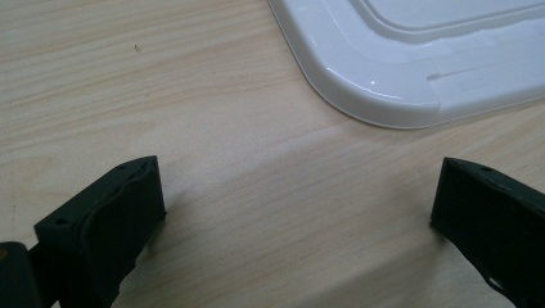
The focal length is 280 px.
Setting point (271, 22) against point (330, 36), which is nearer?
point (330, 36)

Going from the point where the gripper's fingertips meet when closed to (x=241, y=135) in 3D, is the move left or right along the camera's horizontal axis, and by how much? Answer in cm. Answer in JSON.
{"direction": "left", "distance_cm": 2.2}

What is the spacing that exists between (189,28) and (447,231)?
13.8 centimetres

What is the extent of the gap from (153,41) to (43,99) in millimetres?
54

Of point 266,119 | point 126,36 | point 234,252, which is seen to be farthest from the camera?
point 126,36

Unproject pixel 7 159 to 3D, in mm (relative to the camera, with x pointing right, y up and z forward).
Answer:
(-102, -2, 107)

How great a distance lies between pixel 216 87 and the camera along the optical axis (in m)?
0.122

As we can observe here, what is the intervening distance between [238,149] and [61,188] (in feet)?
0.218

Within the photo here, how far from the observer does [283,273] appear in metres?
0.089

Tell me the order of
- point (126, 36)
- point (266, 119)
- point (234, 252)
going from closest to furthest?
1. point (234, 252)
2. point (266, 119)
3. point (126, 36)

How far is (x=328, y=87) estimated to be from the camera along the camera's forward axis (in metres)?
0.112

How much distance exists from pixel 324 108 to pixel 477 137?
0.062 meters

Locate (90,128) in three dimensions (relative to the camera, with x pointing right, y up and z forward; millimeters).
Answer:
(-74, 10, 113)

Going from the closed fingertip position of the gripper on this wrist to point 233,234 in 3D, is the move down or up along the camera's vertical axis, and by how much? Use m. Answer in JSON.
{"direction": "down", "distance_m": 0.020}

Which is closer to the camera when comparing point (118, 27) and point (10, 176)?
point (10, 176)

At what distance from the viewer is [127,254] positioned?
69 millimetres

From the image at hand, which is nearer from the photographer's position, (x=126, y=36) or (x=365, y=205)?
(x=365, y=205)

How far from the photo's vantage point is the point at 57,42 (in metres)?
0.134

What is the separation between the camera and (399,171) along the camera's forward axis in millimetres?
105

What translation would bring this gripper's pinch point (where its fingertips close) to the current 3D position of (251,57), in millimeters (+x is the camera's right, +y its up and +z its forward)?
(-20, 53, 16)

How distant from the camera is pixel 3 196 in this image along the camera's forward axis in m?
0.100

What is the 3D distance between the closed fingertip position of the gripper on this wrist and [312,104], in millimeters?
30

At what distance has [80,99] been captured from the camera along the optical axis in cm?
11.9

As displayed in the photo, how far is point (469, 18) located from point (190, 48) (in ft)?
0.424

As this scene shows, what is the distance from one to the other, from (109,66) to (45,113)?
0.109 ft

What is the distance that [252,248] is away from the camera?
93 mm

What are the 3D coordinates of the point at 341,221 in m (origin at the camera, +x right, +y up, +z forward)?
(0.024, -0.023, 0.096)
